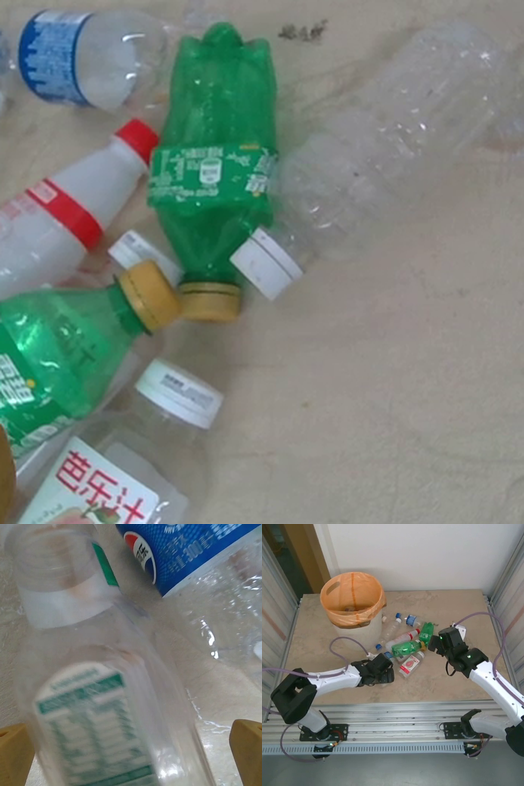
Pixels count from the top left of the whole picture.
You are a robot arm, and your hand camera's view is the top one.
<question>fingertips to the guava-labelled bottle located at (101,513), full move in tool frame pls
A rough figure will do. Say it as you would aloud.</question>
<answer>left: eighty-five millimetres, then down: one hundred forty millimetres, then forward: ninety-seven millimetres</answer>
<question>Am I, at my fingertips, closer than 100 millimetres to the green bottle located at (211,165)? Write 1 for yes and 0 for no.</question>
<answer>0</answer>
